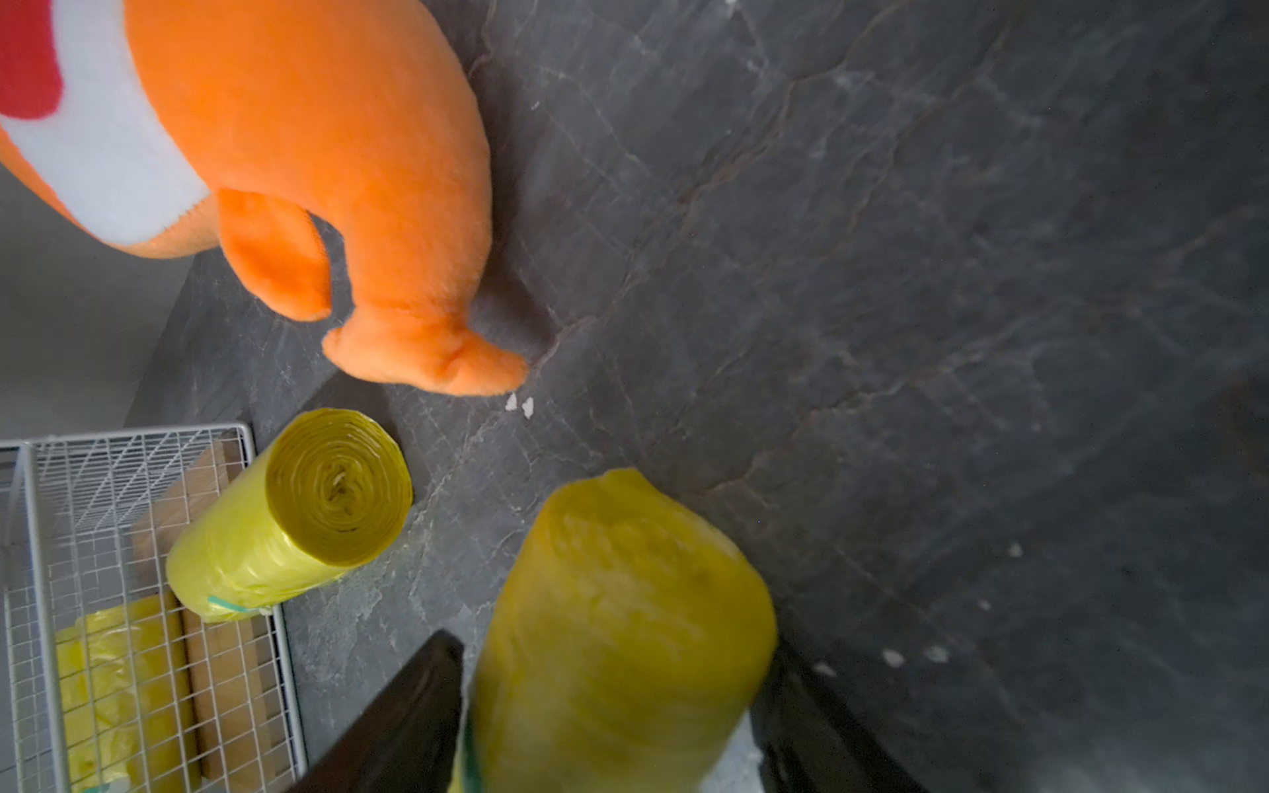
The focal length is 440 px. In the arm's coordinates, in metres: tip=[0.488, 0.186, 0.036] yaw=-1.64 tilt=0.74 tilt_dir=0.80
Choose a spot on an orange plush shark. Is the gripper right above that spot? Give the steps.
Orange plush shark: pixel (195, 122)
Where the gripper would land: (614, 651)
Error right in the image ≈ -0.105 m
Error up in the image ≈ 0.117 m
Image right, in the arm's axes = (cos(yaw), sin(yaw)) = (cos(-1.64), sin(-1.64)) = (-0.069, -0.998)
Image up, in the arm's axes = (-sin(yaw), cos(yaw)) = (0.998, -0.069)
Move = error right × image right + error up × image up = -0.105 × (-0.069, -0.998) + 0.117 × (0.998, -0.069) = (0.124, 0.097) m
Target = tip + move = (0.488, 0.186) + (0.124, 0.097) = (0.612, 0.283) m
Length of the move = √(0.124² + 0.097²) = 0.157 m
Lined up (within 0.02 m)? 0.157 ≥ 0.02, so no
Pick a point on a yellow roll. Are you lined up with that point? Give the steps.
Yellow roll: pixel (310, 513)
Where the gripper would land: (614, 651)
Error right in the image ≈ -0.111 m
Error up in the image ≈ 0.013 m
Image right, in the arm's axes = (cos(yaw), sin(yaw)) = (cos(-1.64), sin(-1.64)) = (-0.069, -0.998)
Image up, in the arm's axes = (-sin(yaw), cos(yaw)) = (0.998, -0.069)
Move = error right × image right + error up × image up = -0.111 × (-0.069, -0.998) + 0.013 × (0.998, -0.069) = (0.021, 0.110) m
Target = tip + move = (0.488, 0.186) + (0.021, 0.110) = (0.509, 0.296) m
Length of the move = √(0.021² + 0.110²) = 0.112 m
Lined up (within 0.02 m)? 0.112 ≥ 0.02, so no
